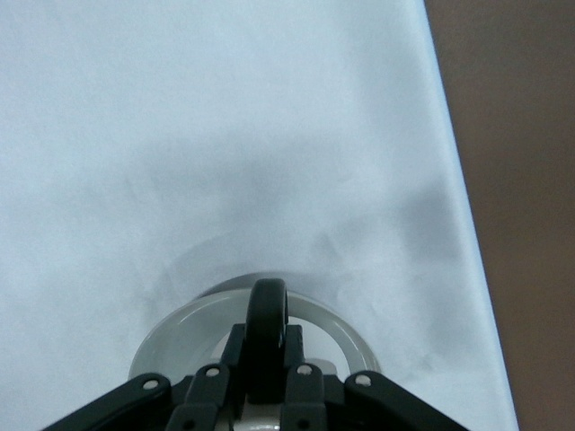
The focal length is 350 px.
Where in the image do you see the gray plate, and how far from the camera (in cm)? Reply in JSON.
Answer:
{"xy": [175, 328], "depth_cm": 21.9}

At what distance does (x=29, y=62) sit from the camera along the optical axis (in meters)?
0.204

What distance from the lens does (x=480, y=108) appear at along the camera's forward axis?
0.668 feet

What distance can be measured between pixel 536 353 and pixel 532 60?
0.647 ft

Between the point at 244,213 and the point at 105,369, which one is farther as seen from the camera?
the point at 105,369

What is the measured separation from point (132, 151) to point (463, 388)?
0.934ft

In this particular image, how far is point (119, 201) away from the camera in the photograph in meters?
0.225

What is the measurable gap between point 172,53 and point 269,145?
0.076 meters

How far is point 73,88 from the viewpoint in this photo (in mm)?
207

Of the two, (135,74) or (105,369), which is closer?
(135,74)

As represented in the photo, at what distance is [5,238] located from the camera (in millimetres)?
234

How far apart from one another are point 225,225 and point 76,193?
0.098 metres

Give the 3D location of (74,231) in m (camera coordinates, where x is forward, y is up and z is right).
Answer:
(0.231, -0.010, -0.144)

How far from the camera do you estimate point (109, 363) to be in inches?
10.16

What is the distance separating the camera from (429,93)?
7.96 inches

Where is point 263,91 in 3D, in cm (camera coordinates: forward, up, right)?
(20.4, 7.4, -1.5)

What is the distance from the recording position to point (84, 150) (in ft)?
0.710
